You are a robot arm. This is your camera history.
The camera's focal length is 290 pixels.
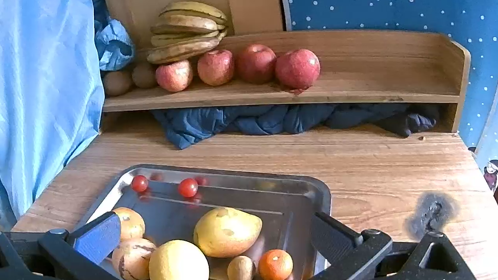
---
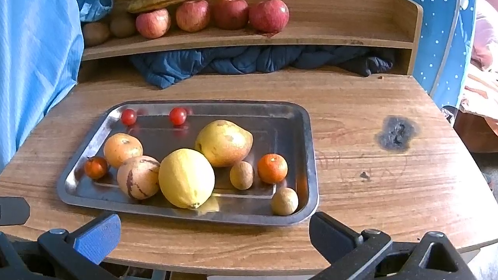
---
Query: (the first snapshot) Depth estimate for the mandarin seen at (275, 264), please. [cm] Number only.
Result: 24.9
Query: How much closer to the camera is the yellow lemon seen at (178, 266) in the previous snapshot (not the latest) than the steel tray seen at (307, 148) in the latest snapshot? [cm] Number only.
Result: 8.8
